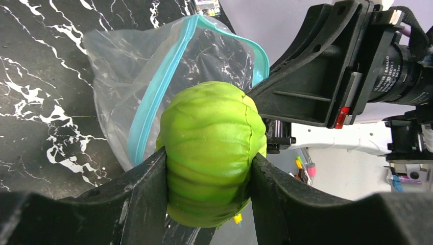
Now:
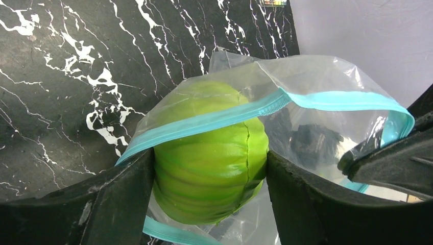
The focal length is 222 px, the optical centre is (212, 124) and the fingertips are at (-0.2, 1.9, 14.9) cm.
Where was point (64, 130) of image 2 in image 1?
[26, 169]
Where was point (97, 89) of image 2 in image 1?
[52, 125]
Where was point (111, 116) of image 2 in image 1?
[71, 147]
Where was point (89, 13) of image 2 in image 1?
[29, 59]
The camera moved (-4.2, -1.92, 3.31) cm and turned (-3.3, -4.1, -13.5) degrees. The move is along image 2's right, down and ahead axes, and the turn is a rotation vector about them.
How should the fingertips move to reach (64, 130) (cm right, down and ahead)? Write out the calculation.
Match in image 1: (26, 169)
Lens distortion: small
With the camera's turn undone = (26, 169) rotated by (3.3, 4.1, 13.5) degrees = (49, 114)
Disparity in y = 114 - 130 = -16 px
Pixels from centre = 114 - 124 = -10 px
Depth = (focal length * move down - pixels from centre * move ahead) / disparity = (222 * (-1.92) - (-10) * 3.31) / (-16) = (-426.24 - (-33.1)) / (-16) = -393.14 / (-16) = 24.6 cm
Right of the camera ~ -16.7 cm
Down from the camera ~ 0.6 cm
Offset = (right, down, depth) - fingertips = (-16.7, 0.6, 24.6) - (-0.2, 1.9, 14.9) = (-16.5, -1.3, 9.7) cm
Would closing now pinch that exact spot? no
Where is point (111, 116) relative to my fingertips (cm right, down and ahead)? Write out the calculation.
Match in image 1: (71, 147)
Lens distortion: small
With the camera's turn undone = (71, 147) rotated by (3.3, 4.1, 13.5) degrees = (92, 103)
Disparity in x = 92 - 111 = -19 px
Pixels from centre = 92 - 212 = -120 px
Depth = (focal length * move right - pixels from centre * move ahead) / disparity = (222 * (-4.2) - (-120) * 3.31) / (-19) = (-932.4 - (-397.2)) / (-19) = -535.2 / (-19) = 28.2 cm
Right of the camera ~ -13.0 cm
Down from the camera ~ -1.1 cm
Offset = (right, down, depth) - fingertips = (-13.0, -1.1, 28.2) - (-0.2, 1.9, 14.9) = (-12.8, -3.0, 13.3) cm
Would closing now pinch that exact spot? no
